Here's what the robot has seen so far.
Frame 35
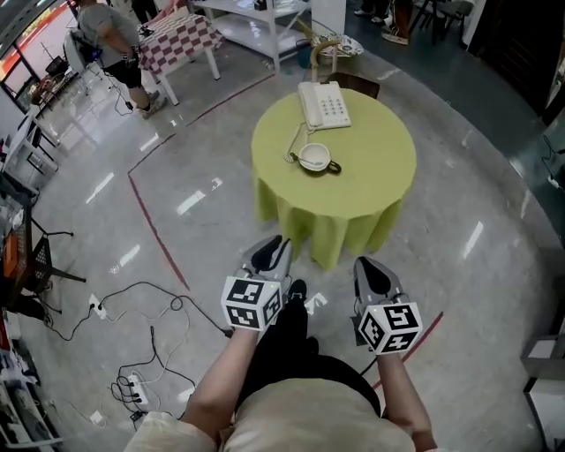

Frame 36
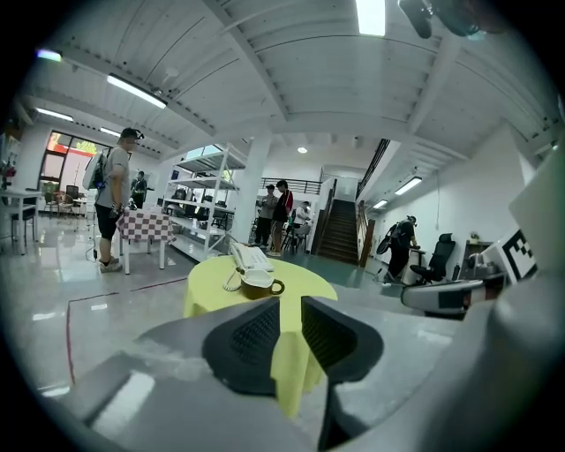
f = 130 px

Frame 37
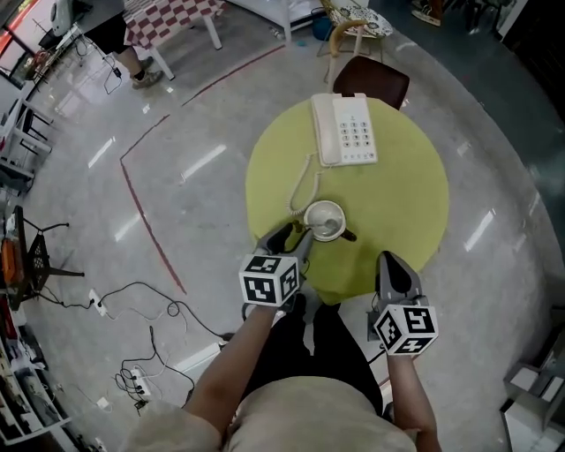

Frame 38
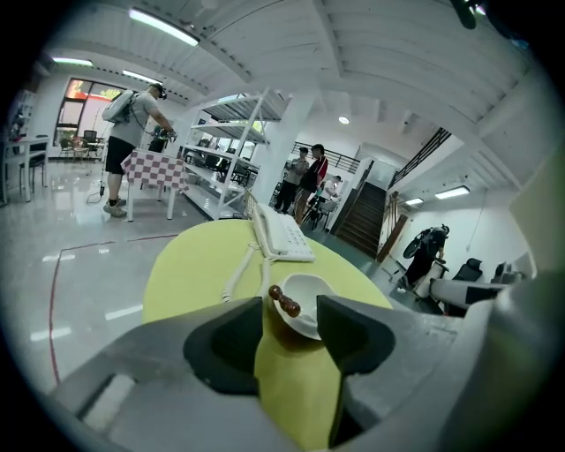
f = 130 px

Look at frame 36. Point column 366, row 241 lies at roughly 10 feet from the camera.
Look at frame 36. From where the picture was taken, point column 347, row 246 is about 12 feet away.
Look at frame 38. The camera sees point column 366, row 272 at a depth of 6 feet.
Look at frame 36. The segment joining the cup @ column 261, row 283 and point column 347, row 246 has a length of 13 feet.
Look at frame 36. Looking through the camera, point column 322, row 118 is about 5 feet away.
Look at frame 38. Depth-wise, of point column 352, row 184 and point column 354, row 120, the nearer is point column 352, row 184.
